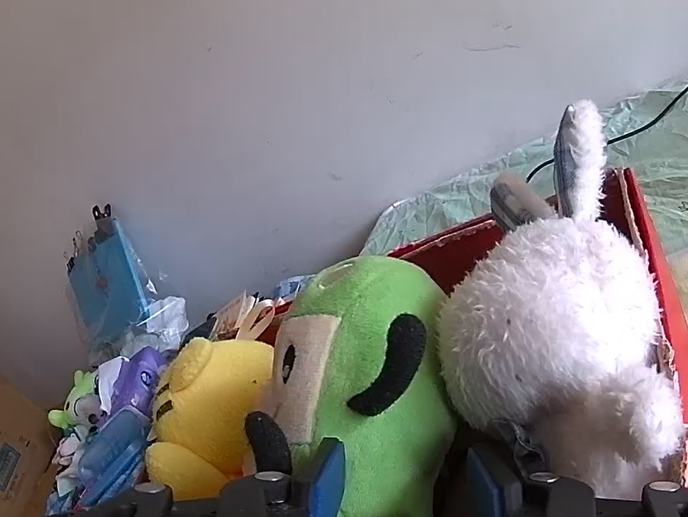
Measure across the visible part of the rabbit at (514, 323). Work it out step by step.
True span ≈ 6.7 cm
Opposite edges: (439, 344), (653, 287)
Span in pixels = √((653 − 439)² + (344 − 287)²) = 221 px
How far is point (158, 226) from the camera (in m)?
0.866
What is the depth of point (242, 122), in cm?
70.5
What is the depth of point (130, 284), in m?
0.844
